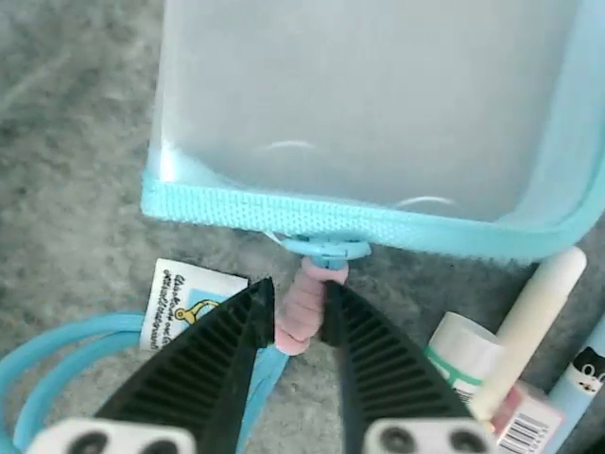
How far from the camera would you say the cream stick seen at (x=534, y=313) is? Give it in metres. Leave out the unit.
0.133
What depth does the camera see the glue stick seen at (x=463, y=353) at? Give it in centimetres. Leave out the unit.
12.8
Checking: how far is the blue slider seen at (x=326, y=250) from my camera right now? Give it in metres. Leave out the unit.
0.112
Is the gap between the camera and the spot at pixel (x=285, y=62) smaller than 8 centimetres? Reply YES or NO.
NO.
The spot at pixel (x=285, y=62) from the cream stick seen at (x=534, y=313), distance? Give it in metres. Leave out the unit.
0.108
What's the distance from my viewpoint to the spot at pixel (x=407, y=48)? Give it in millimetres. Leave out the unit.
125
